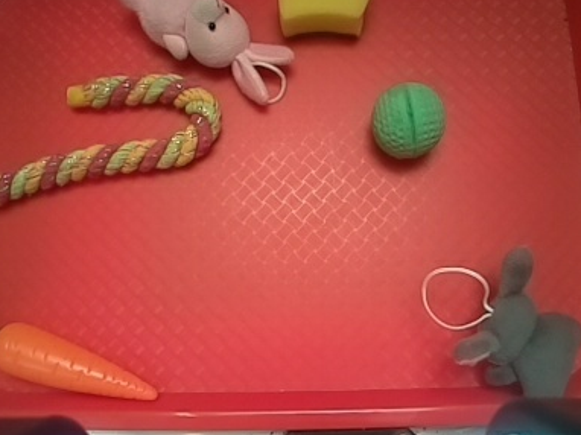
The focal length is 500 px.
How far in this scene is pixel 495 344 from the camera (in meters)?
0.245

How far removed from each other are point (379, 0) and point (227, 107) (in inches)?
4.69

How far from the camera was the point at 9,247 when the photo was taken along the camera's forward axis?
30.2 cm

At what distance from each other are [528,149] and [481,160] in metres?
0.030

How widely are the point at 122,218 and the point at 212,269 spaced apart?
64 millimetres

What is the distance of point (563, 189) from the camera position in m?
0.304

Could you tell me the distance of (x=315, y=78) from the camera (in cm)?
32.0

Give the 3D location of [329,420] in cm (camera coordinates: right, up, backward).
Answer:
(2.2, -11.2, -26.8)

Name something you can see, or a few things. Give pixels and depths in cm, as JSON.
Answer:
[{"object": "red tray", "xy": [271, 338], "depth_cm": 28.9}, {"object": "toy carrot", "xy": [57, 361], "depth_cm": 27.1}, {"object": "green ball", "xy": [408, 120], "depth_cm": 27.8}]

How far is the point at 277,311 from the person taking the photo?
292 mm

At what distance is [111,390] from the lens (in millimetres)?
273

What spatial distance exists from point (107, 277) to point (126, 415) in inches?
3.25

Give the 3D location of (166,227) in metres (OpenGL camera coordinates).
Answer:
(-0.075, -0.006, -0.302)

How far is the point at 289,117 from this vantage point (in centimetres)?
31.5

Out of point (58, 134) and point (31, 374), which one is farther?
point (58, 134)

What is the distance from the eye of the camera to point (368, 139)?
31.2cm
